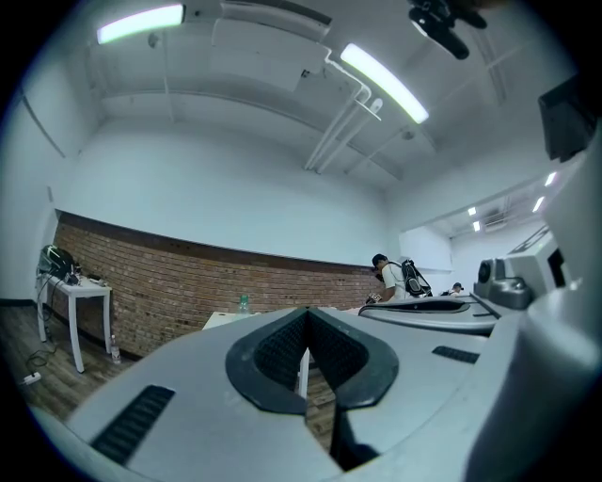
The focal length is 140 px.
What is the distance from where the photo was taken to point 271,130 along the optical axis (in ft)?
5.442

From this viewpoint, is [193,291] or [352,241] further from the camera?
[352,241]

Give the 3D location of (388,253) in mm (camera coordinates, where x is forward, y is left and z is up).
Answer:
(2297, -1507, -249)

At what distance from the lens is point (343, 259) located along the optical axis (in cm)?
180.8

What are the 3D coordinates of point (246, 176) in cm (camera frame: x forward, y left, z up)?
(151.1, 66.9, 74.1)

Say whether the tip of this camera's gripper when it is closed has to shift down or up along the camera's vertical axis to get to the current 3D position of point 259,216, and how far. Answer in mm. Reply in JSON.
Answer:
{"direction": "up", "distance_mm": 308}

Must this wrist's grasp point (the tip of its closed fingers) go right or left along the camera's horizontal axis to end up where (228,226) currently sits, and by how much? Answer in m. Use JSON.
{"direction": "left", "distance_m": 0.764}

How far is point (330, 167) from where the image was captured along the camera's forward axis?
2.147m

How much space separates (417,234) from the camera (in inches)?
109.02

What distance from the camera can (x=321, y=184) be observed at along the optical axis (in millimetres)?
1971

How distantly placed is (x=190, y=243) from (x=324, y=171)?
201.8 cm

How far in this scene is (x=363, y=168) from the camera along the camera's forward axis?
7.291 feet

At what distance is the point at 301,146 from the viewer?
190.4 centimetres

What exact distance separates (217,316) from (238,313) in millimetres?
253

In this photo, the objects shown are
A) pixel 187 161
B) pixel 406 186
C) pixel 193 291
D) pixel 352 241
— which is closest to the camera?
pixel 193 291

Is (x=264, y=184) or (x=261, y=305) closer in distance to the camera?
(x=261, y=305)

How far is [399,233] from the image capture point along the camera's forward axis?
223.5 cm

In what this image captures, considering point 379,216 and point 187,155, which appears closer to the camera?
point 187,155

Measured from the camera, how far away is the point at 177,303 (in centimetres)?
102.6

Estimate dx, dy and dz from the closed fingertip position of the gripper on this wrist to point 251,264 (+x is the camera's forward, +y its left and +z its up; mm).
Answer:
(1335, 568, -206)

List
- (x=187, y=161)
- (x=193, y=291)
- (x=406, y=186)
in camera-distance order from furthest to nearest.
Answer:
(x=406, y=186)
(x=187, y=161)
(x=193, y=291)

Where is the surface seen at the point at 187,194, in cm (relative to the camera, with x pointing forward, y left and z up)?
(118.4, 120.1, 46.8)

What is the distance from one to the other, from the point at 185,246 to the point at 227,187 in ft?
2.471

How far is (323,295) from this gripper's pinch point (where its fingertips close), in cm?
172.7

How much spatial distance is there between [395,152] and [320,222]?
1860 millimetres

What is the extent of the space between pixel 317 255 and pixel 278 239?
1.614 feet

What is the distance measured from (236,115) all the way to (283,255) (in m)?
1.931
